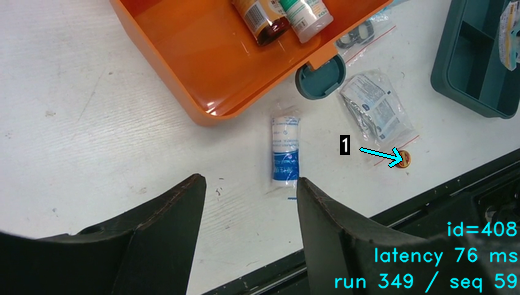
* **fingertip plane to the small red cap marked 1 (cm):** 15.2
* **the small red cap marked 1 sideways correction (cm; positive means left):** -20.9
